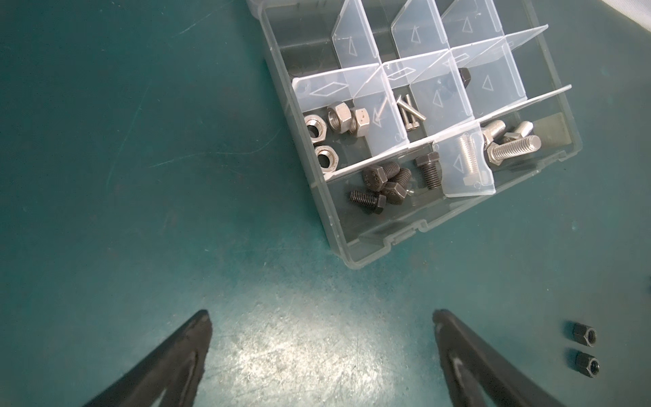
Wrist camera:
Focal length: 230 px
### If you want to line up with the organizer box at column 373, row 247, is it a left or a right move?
right

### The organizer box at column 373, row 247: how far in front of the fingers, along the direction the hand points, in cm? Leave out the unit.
8.2

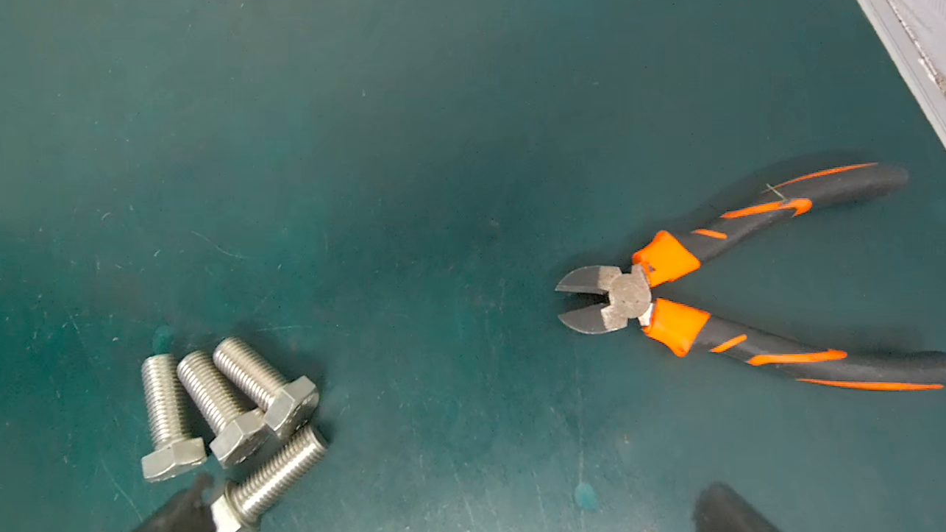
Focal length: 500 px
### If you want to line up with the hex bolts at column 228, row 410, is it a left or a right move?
left

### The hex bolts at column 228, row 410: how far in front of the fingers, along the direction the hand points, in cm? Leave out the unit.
10.6

